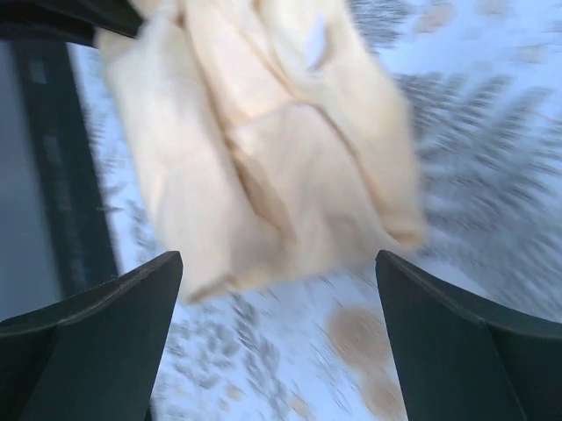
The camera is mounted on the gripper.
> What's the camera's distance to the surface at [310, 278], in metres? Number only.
0.241
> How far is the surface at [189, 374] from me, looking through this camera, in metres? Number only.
0.303
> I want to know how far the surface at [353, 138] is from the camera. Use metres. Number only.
0.217
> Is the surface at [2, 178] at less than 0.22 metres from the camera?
Nope.
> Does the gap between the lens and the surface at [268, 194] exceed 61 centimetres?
Nope.
